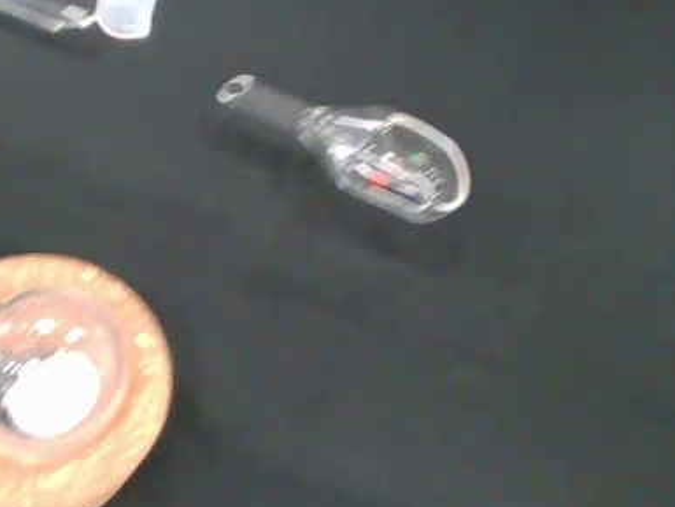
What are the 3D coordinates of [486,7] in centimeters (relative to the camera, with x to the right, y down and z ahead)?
(7.1, -11.7, 50.7)

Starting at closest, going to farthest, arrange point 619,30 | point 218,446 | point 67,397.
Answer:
point 67,397 < point 218,446 < point 619,30

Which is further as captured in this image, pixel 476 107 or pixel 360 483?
pixel 476 107

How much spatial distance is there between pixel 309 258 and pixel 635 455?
14.9 centimetres

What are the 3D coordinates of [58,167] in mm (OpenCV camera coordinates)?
(-100, -31, 382)

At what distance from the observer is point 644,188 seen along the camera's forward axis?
0.49 metres

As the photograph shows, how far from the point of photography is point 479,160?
0.46 metres

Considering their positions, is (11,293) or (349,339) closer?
(11,293)

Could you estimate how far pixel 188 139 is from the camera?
1.342 feet

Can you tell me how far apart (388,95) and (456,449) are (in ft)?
0.51

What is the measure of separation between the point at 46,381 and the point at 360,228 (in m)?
0.15

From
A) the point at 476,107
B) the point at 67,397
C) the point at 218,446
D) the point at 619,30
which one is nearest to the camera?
the point at 67,397

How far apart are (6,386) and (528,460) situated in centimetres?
19.7

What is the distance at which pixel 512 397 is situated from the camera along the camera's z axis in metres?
0.42

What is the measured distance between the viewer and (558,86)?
502 millimetres

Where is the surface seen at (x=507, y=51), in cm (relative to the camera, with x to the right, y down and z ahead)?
(7.9, -9.4, 49.9)

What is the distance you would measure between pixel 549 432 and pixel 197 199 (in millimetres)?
161

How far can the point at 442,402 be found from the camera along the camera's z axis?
1.320 ft

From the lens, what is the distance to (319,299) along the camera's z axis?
0.40 meters

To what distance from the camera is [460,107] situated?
1.549ft

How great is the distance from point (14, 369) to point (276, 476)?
10.0 cm

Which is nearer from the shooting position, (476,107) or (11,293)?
(11,293)

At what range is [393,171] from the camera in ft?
1.38
